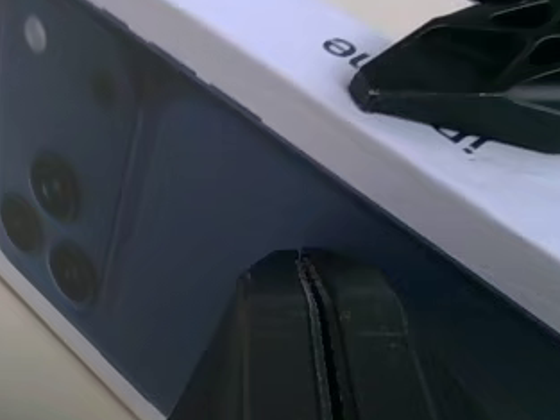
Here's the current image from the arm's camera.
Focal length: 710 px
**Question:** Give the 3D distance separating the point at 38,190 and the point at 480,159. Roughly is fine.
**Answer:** ~9 cm.

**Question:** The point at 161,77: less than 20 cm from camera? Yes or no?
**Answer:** Yes.

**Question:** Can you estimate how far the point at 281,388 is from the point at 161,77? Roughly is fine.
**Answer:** ~6 cm.

